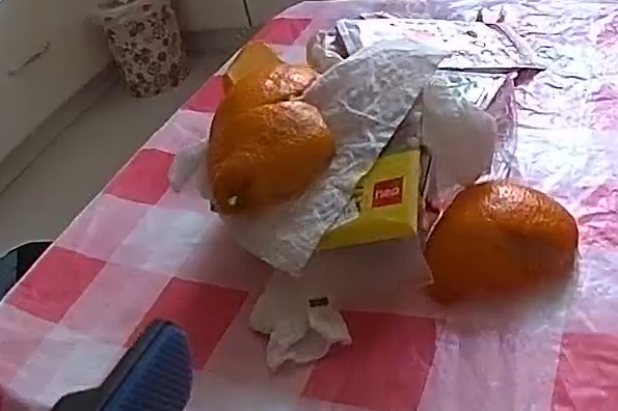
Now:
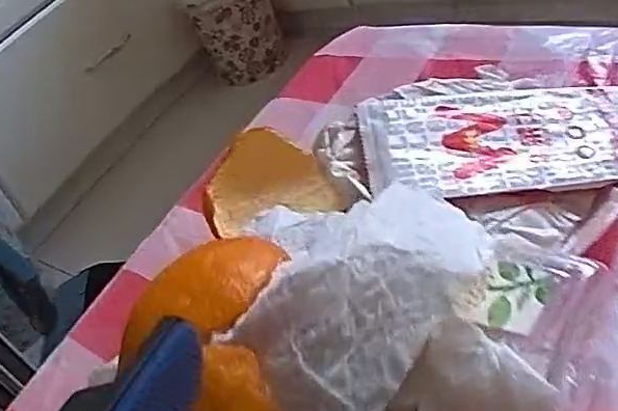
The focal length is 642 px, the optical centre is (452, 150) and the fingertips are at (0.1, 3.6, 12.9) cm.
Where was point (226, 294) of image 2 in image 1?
[285, 90]
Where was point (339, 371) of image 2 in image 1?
[372, 108]
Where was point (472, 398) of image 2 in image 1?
[448, 122]
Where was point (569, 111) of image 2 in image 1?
[474, 34]
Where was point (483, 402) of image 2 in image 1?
[455, 124]
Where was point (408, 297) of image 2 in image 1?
[410, 68]
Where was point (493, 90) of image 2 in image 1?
[421, 22]
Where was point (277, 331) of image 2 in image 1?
[329, 95]
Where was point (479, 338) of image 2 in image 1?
[448, 93]
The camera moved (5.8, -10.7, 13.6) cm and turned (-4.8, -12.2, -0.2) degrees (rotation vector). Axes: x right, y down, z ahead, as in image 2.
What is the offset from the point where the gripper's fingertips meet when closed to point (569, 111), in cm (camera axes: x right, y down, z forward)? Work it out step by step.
Same point in image 1: (474, 34)
Lens distortion: small
Corrected for the turn = (474, 34) rotated by (4.8, 12.2, 0.2) degrees = (616, -27)
Shift in y = -27 − 111 = -138 px
Pixels from centre = -27 − 150 = -177 px
Depth = (focal length × move down − pixels from centre × move ahead) / shift = (642 × (-10.7) − (-177) × 13.6) / (-138) = (-6869.4 − (-2407.2)) / (-138) = -4462.2 / (-138) = 32.3 cm
Right of the camera = (x − centre x) × depth / focal length = (569 − 452) × 32.3 / 642 = 5.9 cm
Down from the camera = (y − centre y) × depth / focal length = (111 − 150) × 32.3 / 642 = -2.0 cm
Offset = (right, down, depth) − fingertips = (5.9, -2.0, 32.3) − (0.1, 3.6, 12.9) = (5.8, -5.6, 19.4) cm
Is that point where the fingertips would close? no
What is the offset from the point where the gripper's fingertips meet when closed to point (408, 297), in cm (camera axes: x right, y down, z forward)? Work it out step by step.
Same point in image 1: (410, 68)
Lens distortion: small
Corrected for the turn = (410, 68) rotated by (4.8, 12.2, 0.2) degrees = (548, 12)
Shift in y = 12 − 297 = -285 px
Pixels from centre = 12 − 150 = -138 px
Depth = (focal length × move down − pixels from centre × move ahead) / shift = (642 × (-10.7) − (-138) × 13.6) / (-285) = (-6869.4 − (-1876.8)) / (-285) = -4992.6 / (-285) = 17.5 cm
Right of the camera = (x − centre x) × depth / focal length = (408 − 452) × 17.5 / 642 = -1.2 cm
Down from the camera = (y − centre y) × depth / focal length = (297 − 150) × 17.5 / 642 = 4.0 cm
Offset = (right, down, depth) − fingertips = (-1.2, 4.0, 17.5) − (0.1, 3.6, 12.9) = (-1.3, 0.4, 4.6) cm
Is that point where the fingertips would close? no
